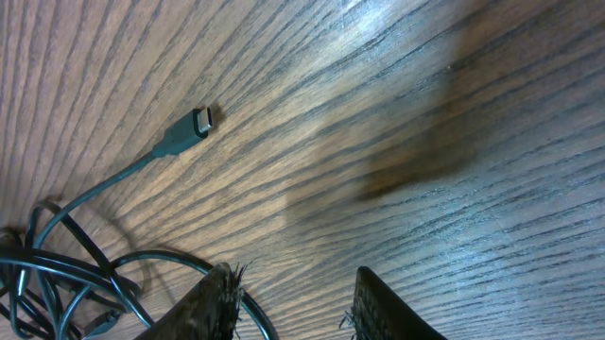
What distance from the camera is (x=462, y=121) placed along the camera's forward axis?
0.291 feet

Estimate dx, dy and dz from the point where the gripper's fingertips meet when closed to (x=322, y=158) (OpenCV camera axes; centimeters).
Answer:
(0.9, -3.9, 1.7)

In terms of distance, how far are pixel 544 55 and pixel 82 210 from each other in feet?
0.786

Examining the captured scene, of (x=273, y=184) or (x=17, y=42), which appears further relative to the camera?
(x=17, y=42)

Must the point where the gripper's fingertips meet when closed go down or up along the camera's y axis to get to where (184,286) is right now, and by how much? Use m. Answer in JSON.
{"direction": "down", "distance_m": 0.038}

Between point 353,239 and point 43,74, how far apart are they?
0.559 feet

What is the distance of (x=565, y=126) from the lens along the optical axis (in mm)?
80

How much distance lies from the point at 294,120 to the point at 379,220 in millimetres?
48

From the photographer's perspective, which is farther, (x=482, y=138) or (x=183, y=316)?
(x=482, y=138)

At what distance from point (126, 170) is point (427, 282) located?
149 mm

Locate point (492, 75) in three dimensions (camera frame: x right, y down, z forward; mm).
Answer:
(51, -25, 81)

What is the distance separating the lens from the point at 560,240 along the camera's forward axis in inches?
3.64

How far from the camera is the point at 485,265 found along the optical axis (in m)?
0.106

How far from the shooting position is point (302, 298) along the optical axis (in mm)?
150

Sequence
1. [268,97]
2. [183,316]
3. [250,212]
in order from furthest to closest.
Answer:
[250,212] > [268,97] > [183,316]

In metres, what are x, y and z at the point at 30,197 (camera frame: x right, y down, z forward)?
(-0.191, 0.021, 0.216)

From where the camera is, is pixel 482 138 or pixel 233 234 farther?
pixel 233 234

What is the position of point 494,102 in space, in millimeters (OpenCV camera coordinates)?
(54, -18, 84)

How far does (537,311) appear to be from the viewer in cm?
10.5

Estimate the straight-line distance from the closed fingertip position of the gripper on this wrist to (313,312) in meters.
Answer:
0.067

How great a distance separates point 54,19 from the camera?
133 mm

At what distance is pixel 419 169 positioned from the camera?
0.100 meters

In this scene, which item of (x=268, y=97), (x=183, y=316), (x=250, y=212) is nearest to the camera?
(x=183, y=316)

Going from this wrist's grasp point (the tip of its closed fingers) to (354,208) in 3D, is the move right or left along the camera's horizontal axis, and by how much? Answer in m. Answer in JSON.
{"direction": "right", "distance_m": 0.021}

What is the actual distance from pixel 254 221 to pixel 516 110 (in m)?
0.106

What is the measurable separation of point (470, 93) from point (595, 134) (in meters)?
0.032

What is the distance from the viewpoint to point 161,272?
0.191m
